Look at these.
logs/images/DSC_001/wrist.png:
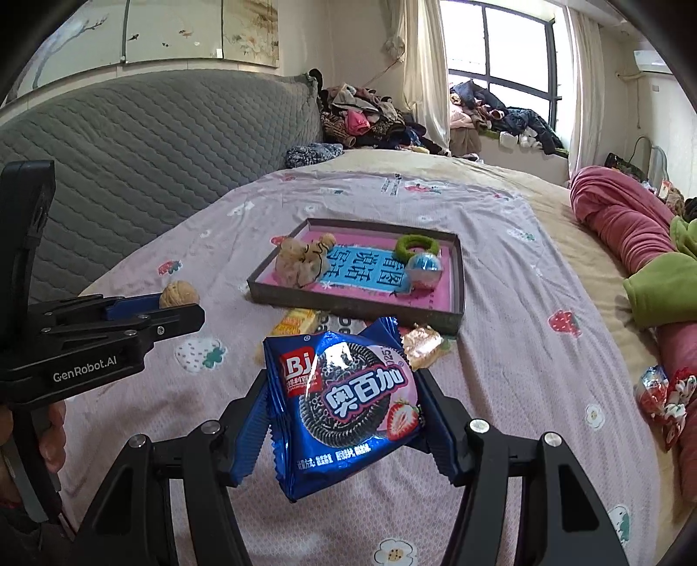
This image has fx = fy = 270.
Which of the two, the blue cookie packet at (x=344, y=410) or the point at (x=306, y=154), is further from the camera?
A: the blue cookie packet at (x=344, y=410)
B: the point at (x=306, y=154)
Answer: B: the point at (x=306, y=154)
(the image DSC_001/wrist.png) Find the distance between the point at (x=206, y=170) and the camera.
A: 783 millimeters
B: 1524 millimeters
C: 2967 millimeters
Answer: A: 783 millimeters
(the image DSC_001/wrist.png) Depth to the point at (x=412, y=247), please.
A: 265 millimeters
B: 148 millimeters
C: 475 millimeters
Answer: C: 475 millimeters
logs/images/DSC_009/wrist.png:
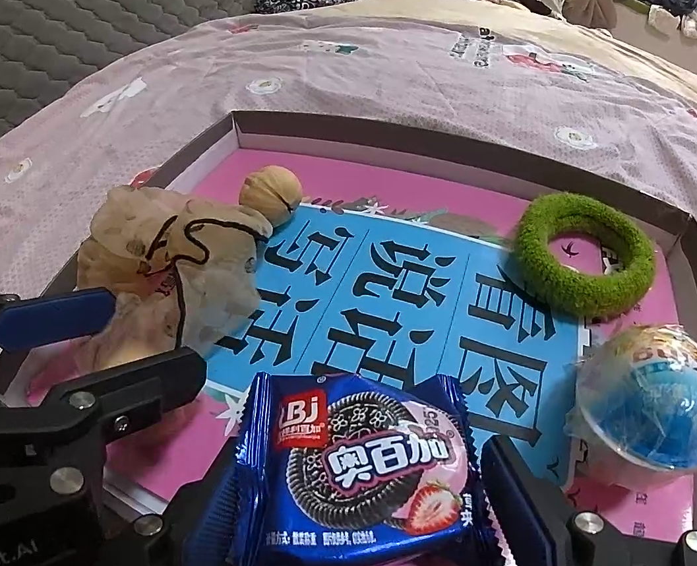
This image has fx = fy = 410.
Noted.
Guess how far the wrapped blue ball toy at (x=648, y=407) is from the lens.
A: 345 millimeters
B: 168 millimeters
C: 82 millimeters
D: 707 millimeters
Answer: C: 82 millimeters
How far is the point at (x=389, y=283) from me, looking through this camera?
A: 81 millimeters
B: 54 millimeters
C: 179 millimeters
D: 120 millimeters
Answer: C: 179 millimeters
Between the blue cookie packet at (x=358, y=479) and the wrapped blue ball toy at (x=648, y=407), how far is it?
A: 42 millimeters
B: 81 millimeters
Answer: B: 81 millimeters
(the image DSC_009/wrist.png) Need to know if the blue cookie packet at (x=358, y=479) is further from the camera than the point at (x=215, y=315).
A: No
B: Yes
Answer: A: No
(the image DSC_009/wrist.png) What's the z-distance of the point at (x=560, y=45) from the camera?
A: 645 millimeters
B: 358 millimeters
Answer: A: 645 millimeters
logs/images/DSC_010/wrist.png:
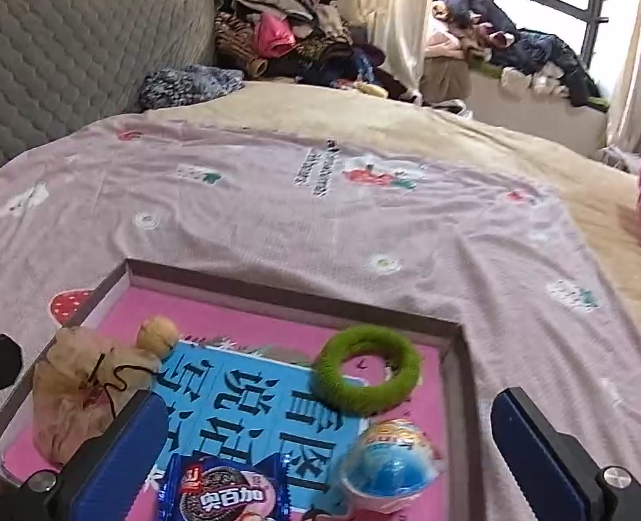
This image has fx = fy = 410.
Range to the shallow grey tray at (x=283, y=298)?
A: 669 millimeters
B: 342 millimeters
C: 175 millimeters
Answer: B: 342 millimeters
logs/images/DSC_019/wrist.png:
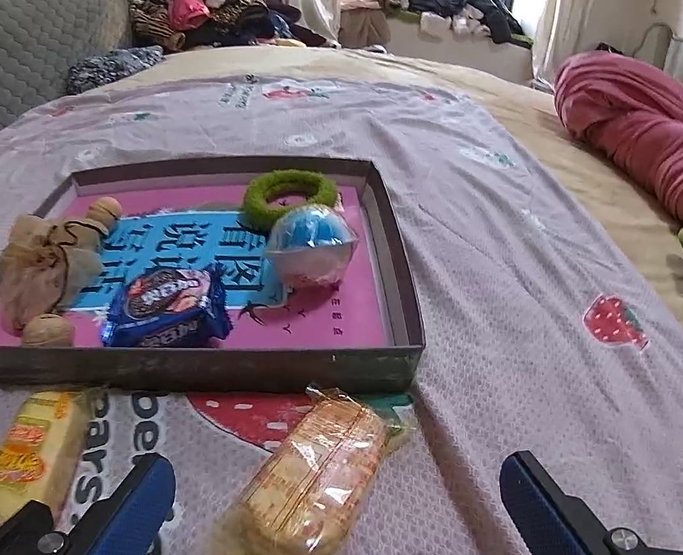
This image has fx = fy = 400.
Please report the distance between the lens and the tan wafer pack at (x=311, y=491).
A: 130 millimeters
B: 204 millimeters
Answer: A: 130 millimeters
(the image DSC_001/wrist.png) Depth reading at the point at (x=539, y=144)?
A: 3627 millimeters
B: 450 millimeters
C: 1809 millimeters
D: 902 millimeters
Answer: C: 1809 millimeters
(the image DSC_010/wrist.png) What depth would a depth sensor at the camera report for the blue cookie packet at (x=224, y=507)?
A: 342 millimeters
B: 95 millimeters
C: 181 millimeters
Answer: C: 181 millimeters
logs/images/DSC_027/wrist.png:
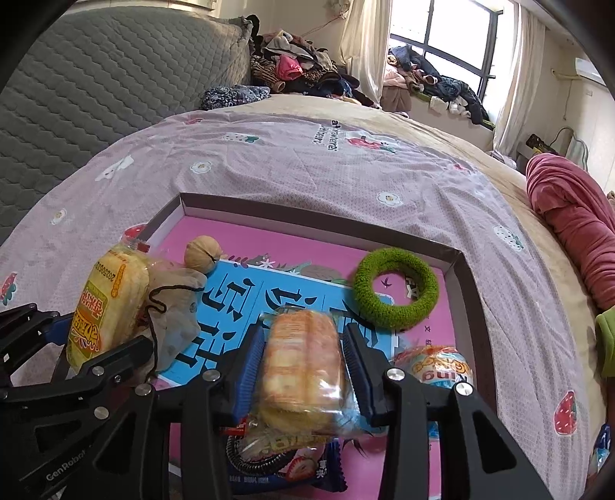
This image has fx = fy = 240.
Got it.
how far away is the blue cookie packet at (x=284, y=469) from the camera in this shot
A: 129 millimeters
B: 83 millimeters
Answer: B: 83 millimeters
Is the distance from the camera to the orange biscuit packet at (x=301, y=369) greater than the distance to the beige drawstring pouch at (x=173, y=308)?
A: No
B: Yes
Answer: A: No
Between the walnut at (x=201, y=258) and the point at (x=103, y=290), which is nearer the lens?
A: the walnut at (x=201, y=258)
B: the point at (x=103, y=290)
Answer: B: the point at (x=103, y=290)
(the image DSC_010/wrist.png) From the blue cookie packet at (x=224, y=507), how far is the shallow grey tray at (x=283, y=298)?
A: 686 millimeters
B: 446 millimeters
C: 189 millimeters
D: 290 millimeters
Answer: C: 189 millimeters
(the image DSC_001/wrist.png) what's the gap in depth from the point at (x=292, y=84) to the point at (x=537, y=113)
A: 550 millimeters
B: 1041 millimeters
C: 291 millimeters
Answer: A: 550 millimeters
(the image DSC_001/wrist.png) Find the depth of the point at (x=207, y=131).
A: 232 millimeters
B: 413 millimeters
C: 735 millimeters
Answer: C: 735 millimeters
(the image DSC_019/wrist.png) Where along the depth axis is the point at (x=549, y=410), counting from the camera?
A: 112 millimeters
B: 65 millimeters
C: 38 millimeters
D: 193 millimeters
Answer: D: 193 millimeters
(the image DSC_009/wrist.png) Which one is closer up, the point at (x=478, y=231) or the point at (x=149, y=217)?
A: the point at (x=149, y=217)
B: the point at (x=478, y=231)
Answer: A: the point at (x=149, y=217)
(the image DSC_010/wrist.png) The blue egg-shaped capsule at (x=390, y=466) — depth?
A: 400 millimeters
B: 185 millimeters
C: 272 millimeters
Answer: B: 185 millimeters
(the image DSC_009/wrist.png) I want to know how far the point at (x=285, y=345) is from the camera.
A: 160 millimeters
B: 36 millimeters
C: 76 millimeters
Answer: A: 160 millimeters
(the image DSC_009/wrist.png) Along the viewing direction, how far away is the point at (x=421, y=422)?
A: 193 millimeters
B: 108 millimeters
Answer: B: 108 millimeters
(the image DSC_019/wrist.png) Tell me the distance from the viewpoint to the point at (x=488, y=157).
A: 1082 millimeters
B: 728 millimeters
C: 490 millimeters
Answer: C: 490 millimeters
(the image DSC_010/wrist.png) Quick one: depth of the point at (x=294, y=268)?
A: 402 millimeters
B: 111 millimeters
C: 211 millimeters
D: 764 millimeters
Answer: A: 402 millimeters
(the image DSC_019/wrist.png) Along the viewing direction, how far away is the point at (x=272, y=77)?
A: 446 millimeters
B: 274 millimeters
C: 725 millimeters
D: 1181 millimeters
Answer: C: 725 millimeters
